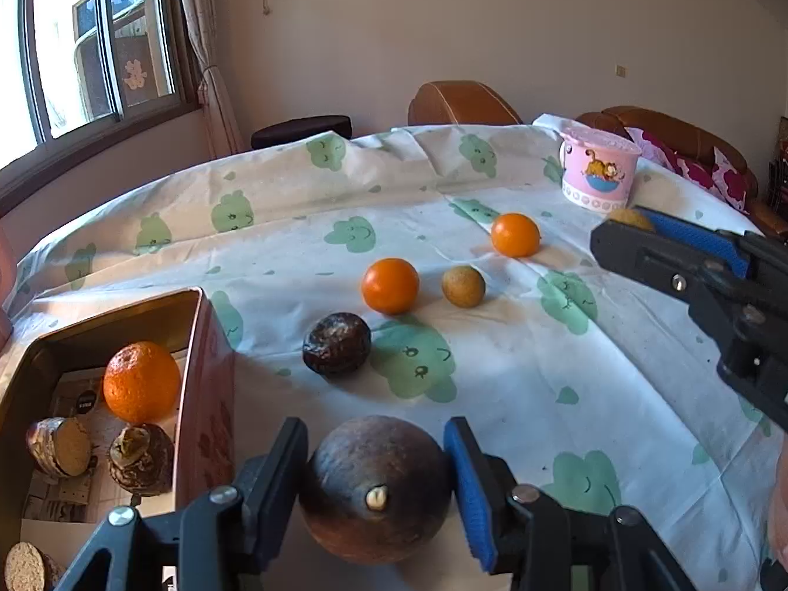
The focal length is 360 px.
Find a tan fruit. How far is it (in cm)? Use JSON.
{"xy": [462, 285], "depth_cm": 21.0}
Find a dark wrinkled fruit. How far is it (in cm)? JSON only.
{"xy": [336, 343], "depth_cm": 17.4}
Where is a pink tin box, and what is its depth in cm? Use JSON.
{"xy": [203, 380], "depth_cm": 14.5}
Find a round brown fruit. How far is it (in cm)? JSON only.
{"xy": [376, 491], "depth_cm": 8.5}
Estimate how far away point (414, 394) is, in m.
0.17
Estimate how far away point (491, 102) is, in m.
1.10
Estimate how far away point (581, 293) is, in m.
0.22
